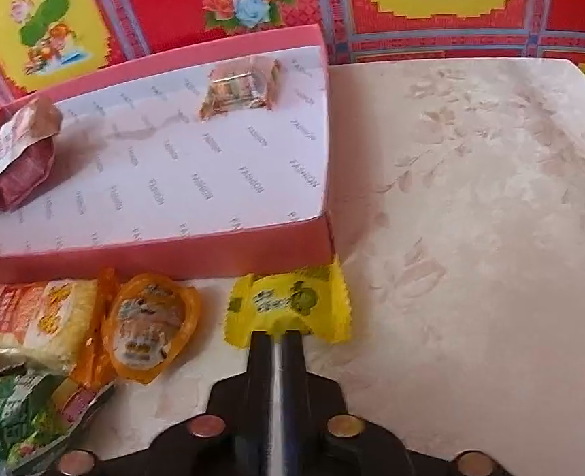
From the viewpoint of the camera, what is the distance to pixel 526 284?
0.465ft

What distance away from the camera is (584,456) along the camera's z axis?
0.098m

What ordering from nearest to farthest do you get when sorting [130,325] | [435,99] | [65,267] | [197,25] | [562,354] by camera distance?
[562,354], [130,325], [65,267], [435,99], [197,25]

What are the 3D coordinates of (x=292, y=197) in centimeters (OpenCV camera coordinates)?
(0.0, -1.9, 19.5)

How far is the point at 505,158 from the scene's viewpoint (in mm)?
184

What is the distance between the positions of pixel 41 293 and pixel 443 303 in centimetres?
16.7

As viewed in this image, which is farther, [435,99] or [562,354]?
[435,99]

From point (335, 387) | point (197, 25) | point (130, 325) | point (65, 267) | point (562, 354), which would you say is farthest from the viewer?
point (197, 25)

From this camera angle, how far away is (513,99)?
8.37 inches

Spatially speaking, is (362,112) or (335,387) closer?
(335,387)

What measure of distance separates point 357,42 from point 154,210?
181 millimetres

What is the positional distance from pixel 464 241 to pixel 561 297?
0.047 meters

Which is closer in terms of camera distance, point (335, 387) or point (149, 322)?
point (335, 387)

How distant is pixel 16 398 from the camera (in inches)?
4.62

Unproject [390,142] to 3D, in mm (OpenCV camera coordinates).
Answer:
(51, -49, 208)

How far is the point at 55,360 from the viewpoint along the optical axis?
0.457 ft

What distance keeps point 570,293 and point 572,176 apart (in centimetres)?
6.7

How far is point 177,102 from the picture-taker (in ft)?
0.896

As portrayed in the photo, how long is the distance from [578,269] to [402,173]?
9.3cm

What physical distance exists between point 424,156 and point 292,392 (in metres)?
0.145

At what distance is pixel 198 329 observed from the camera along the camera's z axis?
0.160 meters

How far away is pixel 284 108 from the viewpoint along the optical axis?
9.50 inches

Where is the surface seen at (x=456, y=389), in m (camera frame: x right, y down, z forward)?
(0.055, 0.051, 0.126)
